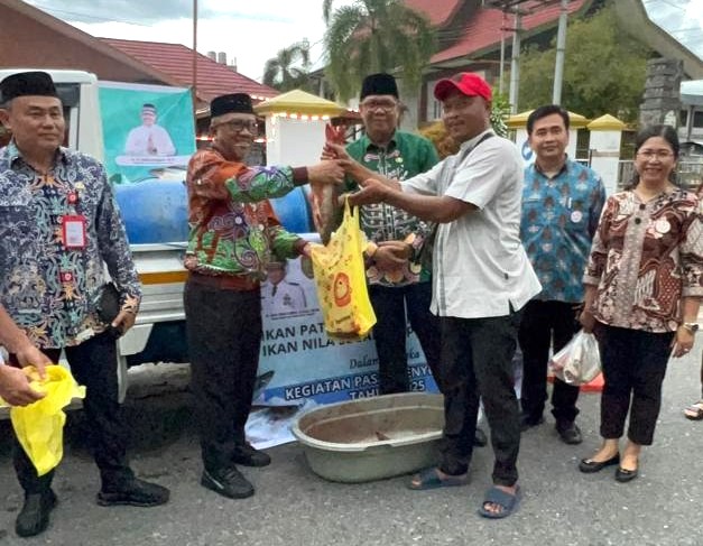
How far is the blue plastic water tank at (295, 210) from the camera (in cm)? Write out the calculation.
Edges: (296, 187), (304, 233)
Real size ≈ 27.1 cm
Apparent size = √((304 - 296)² + (233 - 187)²) = 47 px
Focal length ≈ 710 px
Distance from the camera = focal length · real size / apparent size = 710 · 27.1 / 47 = 409.4 cm
